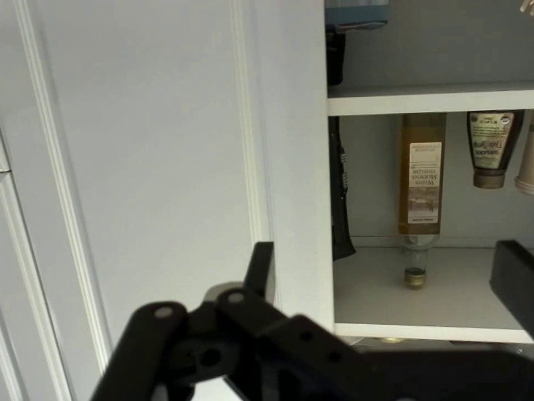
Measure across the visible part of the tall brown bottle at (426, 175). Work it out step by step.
True size ≈ 5.3 cm
Opposite edges: (400, 175), (441, 176)
Apparent size = sqrt((441 - 400)^2 + (176 - 175)^2) = 41 px
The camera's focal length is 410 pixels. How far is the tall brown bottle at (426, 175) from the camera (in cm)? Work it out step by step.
Distance from the camera = focal length * true size / apparent size = 410 * 5.3 / 41 = 53.0 cm
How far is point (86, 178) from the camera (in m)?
0.461
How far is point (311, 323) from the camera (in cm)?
9.6
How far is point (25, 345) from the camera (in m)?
0.545
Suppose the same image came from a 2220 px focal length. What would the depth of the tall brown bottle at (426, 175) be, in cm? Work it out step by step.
Distance from the camera = focal length * true size / apparent size = 2220 * 5.3 / 41 = 287.0 cm
